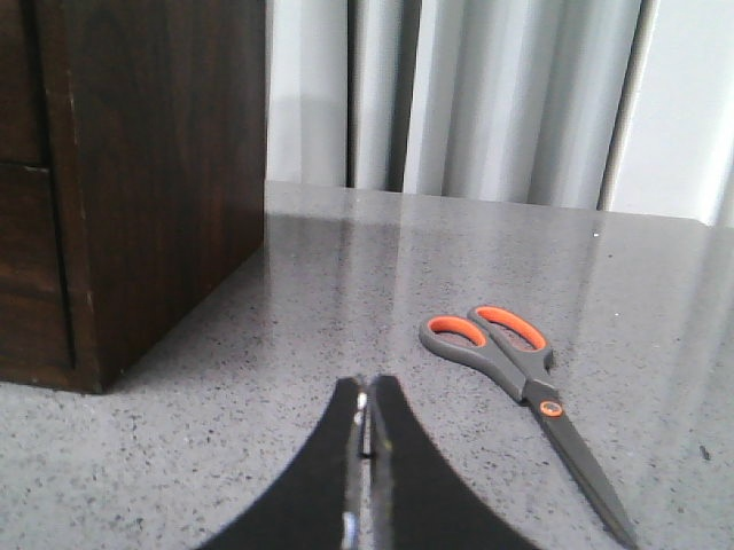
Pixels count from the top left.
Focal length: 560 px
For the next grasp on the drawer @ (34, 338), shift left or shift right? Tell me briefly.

That's left.

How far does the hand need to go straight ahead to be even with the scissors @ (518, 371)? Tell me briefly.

6.7 inches in the pointing direction.

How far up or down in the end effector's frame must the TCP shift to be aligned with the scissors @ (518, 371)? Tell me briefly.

The gripper should go 3.8 inches down.

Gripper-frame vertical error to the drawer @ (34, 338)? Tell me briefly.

It's 2.3 inches down.

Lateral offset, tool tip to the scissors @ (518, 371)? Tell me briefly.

Should be 3.3 inches to the right.

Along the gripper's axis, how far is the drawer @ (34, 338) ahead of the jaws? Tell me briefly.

5.7 inches forward.

